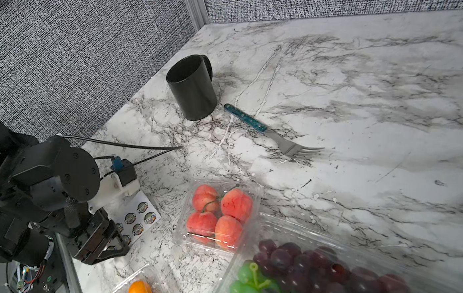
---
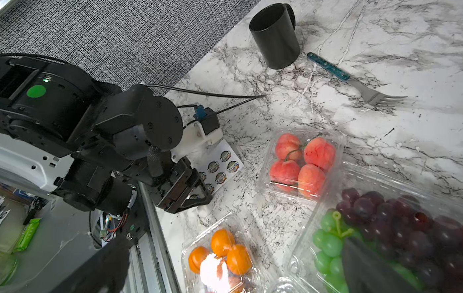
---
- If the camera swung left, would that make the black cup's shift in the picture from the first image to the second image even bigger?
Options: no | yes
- yes
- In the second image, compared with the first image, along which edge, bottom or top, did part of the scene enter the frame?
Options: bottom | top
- bottom
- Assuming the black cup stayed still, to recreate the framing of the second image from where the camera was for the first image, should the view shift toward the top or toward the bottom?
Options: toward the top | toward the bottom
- toward the bottom
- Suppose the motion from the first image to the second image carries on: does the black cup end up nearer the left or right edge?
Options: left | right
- right
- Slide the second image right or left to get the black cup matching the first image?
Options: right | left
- left
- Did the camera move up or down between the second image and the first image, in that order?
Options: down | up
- up
